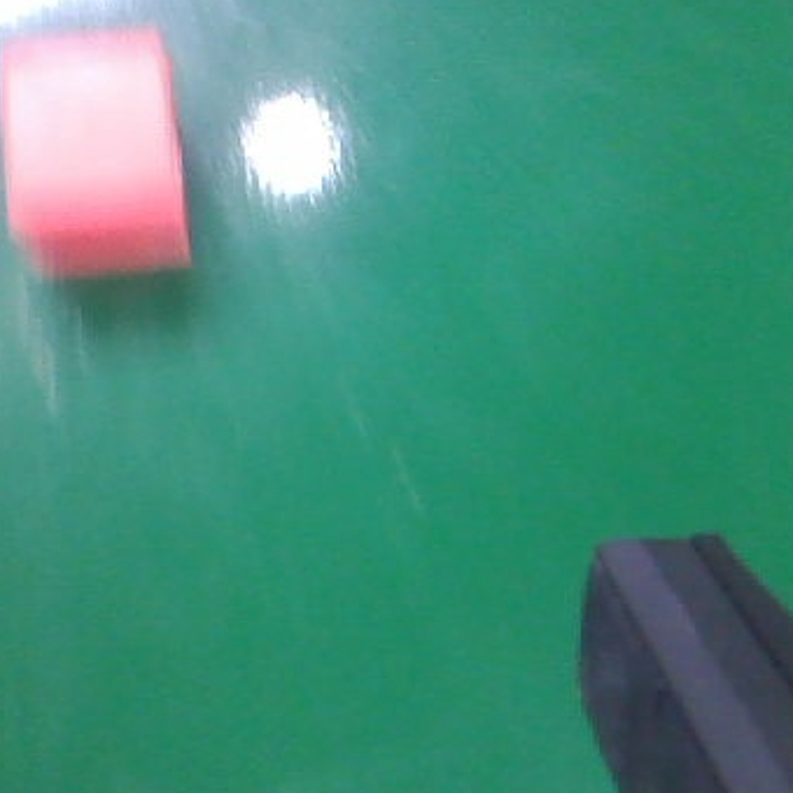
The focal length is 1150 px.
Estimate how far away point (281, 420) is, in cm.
24.4
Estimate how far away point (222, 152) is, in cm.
25.6
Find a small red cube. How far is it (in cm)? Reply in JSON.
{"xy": [94, 187], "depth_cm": 22.1}
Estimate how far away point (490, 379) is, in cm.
24.7
